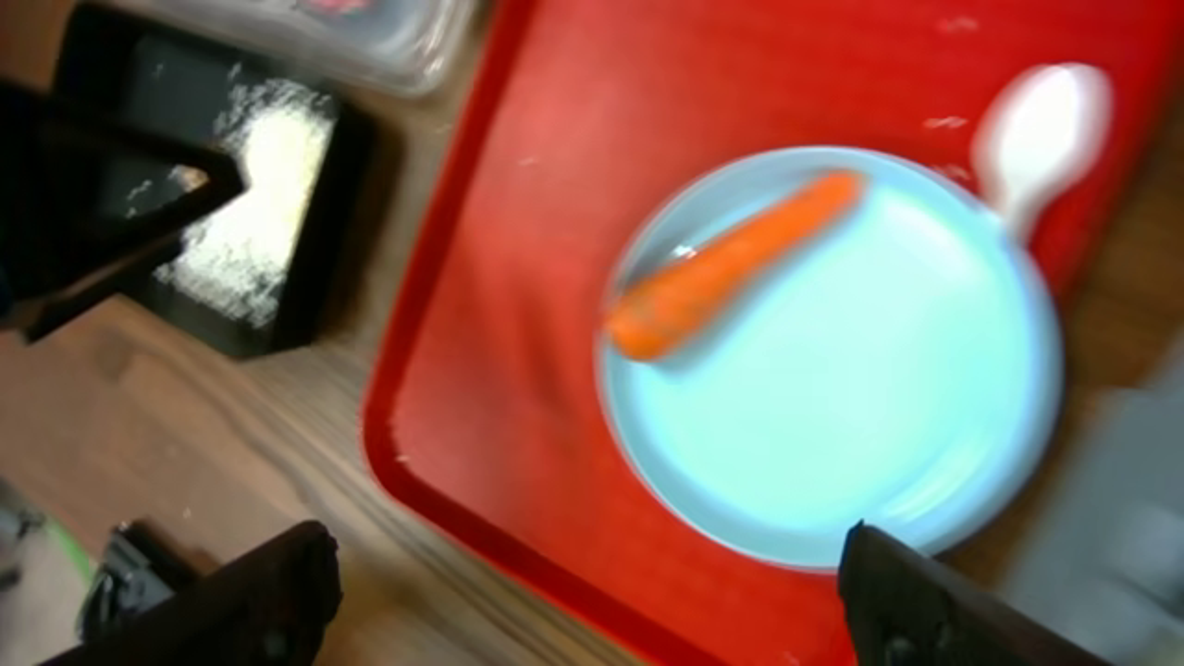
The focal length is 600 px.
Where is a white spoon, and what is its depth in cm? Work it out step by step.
Position in the image: (1046, 128)
Edge pixels: (995, 100), (1083, 177)
Span in pixels = sqrt((1083 - 995)^2 + (177 - 100)^2) = 117 px
Physical span ≈ 4.8 cm
Depth = focal length * physical span / span in pixels = 600 * 4.8 / 117 = 24.6 cm
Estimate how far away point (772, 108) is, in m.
0.30
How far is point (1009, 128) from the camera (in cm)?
25.5
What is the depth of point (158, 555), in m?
0.43
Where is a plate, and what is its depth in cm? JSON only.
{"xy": [870, 407], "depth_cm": 27.7}
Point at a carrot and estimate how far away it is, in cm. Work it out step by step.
Position in the image: (729, 259)
Edge pixels: (615, 344), (856, 172)
Span in pixels = sqrt((856 - 615)^2 + (344 - 172)^2) = 296 px
Physical span ≈ 13.5 cm
Depth = focal length * physical span / span in pixels = 600 * 13.5 / 296 = 27.4 cm
